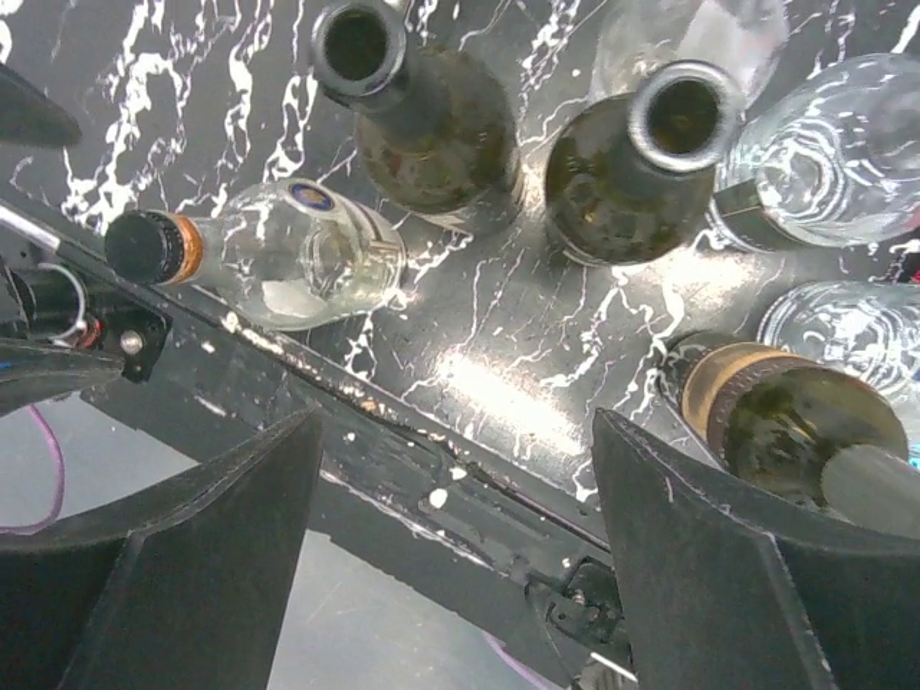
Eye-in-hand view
How much lateral travel brings the tool tip in line with the dark bottle at (436, 121)? A rough figure will do. Write numbers in words. Eight millimetres to the left
Relative to the fingertips, is the black cap at (145, 247) or the wine bottle at (774, 413) nearer? The black cap
By how much should the gripper move forward to bring its tips level with the dark bottle at (436, 121)? A rough figure will do. Write numbers in words. One hundred eighteen millimetres
